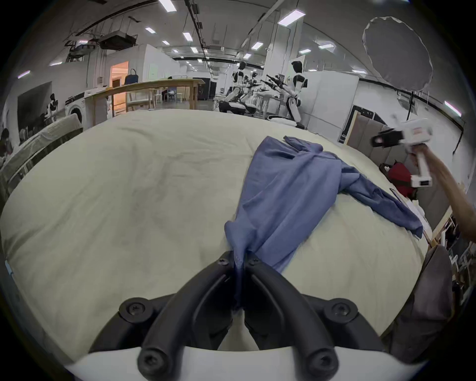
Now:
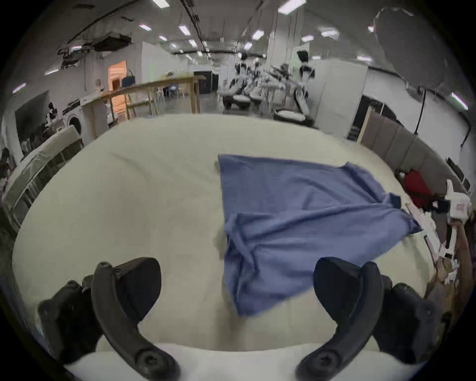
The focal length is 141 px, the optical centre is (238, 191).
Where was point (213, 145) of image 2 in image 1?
[210, 126]
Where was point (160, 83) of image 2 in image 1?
[161, 84]
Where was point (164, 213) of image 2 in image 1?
[167, 154]
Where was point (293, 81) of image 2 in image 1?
[286, 90]
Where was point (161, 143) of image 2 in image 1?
[165, 123]
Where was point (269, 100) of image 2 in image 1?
[263, 109]
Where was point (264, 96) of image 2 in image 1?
[259, 104]
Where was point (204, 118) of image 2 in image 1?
[202, 111]
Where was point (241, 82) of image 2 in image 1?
[237, 90]
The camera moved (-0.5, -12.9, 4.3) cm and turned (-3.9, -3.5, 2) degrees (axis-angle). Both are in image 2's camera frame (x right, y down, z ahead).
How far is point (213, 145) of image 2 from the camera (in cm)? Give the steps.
Same point in image 1: (210, 126)
Lens distortion: too large to triangulate
Estimated depth ≈ 44.5 cm
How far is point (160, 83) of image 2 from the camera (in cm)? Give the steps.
Same point in image 1: (161, 84)
Lens distortion: too large to triangulate
Estimated depth ≈ 106.7 cm
